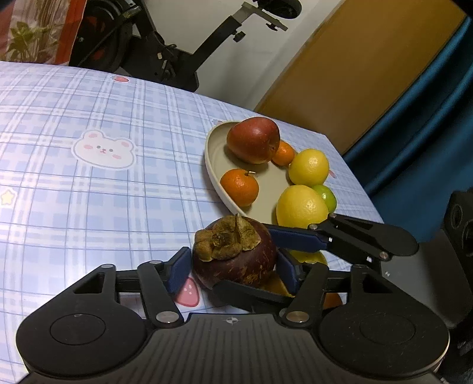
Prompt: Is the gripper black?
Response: Yes, it's black.

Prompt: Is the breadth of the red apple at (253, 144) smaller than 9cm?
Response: yep

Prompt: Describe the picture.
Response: A black gripper is at a dark, round fruit beside a dish of colourful fruit on a table with a blue-and-white checked cloth.

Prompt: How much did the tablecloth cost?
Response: Can't tell from the photo.

